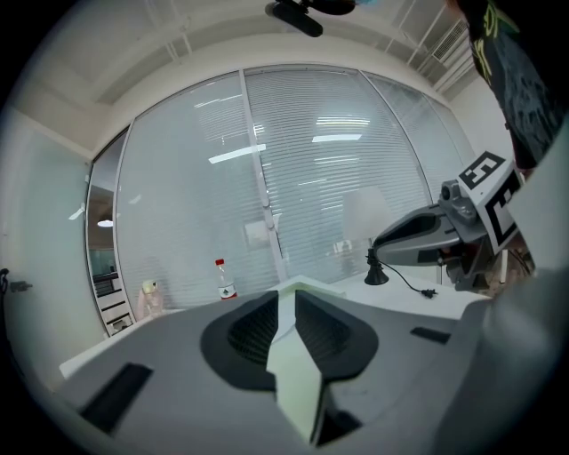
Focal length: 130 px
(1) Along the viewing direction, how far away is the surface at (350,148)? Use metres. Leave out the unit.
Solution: 0.624
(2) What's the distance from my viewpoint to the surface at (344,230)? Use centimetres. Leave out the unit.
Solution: 49.5
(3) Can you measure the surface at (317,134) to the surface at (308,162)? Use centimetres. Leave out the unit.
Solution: 18.8
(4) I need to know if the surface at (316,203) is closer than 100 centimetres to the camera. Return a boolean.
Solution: True
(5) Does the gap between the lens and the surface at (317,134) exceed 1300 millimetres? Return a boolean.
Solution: False
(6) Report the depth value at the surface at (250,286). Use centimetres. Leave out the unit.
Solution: 55.1
